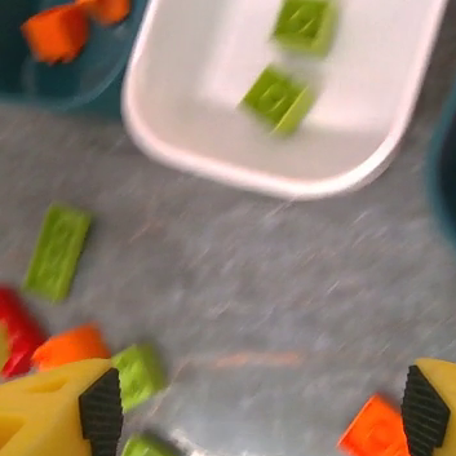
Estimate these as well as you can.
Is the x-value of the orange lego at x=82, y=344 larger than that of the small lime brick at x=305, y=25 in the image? no
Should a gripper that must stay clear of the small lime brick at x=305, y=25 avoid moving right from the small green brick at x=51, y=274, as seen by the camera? yes
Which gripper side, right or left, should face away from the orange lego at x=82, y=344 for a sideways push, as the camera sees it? right
